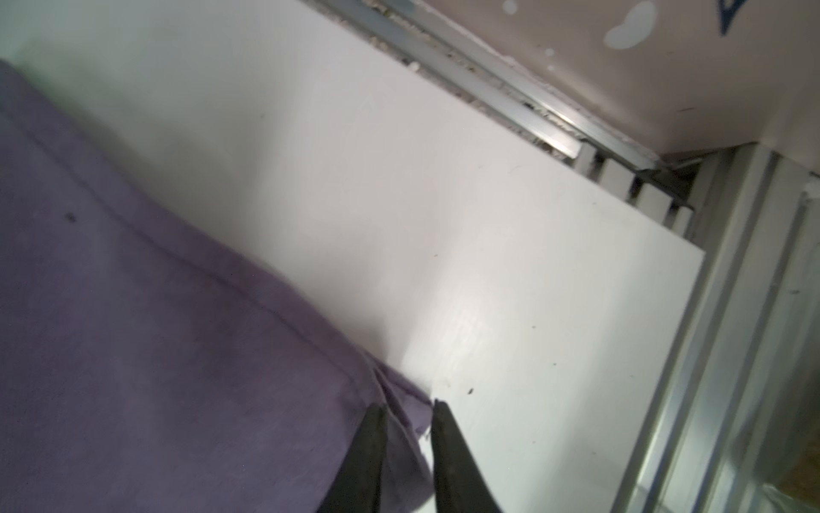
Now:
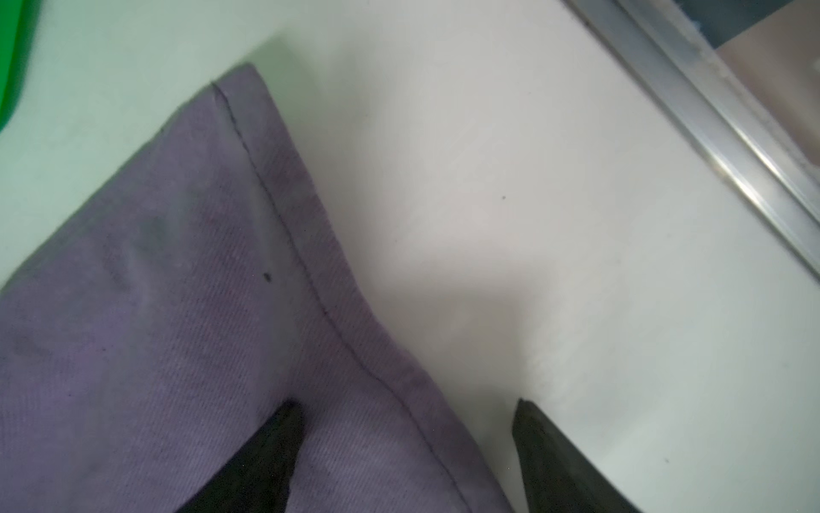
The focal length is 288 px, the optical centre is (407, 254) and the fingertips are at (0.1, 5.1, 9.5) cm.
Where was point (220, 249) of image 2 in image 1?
[19, 216]
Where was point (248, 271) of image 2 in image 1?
[50, 222]
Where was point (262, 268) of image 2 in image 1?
[63, 211]
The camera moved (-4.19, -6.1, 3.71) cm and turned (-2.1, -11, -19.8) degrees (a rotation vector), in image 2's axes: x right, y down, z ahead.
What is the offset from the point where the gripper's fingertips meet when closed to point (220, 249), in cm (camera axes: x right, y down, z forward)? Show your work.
Match in image 1: (19, 216)
Lens distortion: small
Without the rotation = (19, 216) rotated by (2.1, 11, 19.8) degrees = (169, 115)
Disparity in y = 115 - 249 = -134 px
Pixels from centre = 115 - 254 = -139 px
Depth = (focal length · move down - pixels from centre · move ahead) / disparity = (288 · (-6.1) - (-139) · 3.71) / (-134) = (-1756.8 - (-515.69)) / (-134) = -1241.11 / (-134) = 9.3 cm
Right of the camera = (x - centre x) · depth / focal length = (220 - 407) · 9.3 / 288 = -6.0 cm
Down from the camera = (y - centre y) · depth / focal length = (249 - 254) · 9.3 / 288 = -0.2 cm
From the fingertips = (right, down, depth) - fingertips = (-6.0, -0.2, 9.3) - (0.1, 5.1, 9.5) = (-6.1, -5.3, -0.2) cm
If I closed now, would that point be between the fingertips? no
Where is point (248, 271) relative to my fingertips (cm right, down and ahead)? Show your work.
Match in image 1: (50, 222)
Lens distortion: small
Without the rotation = (50, 222) rotated by (2.1, 11, 19.8) degrees = (187, 127)
Disparity in y = 127 - 271 = -144 px
Pixels from centre = 127 - 254 = -127 px
Depth = (focal length · move down - pixels from centre · move ahead) / disparity = (288 · (-6.1) - (-127) · 3.71) / (-144) = (-1756.8 - (-471.17)) / (-144) = -1285.63 / (-144) = 8.9 cm
Right of the camera = (x - centre x) · depth / focal length = (248 - 407) · 8.9 / 288 = -4.9 cm
Down from the camera = (y - centre y) · depth / focal length = (271 - 254) · 8.9 / 288 = 0.5 cm
From the fingertips = (right, down, depth) - fingertips = (-4.9, 0.5, 8.9) - (0.1, 5.1, 9.5) = (-5.0, -4.6, -0.6) cm
If I closed now, would that point be between the fingertips? no
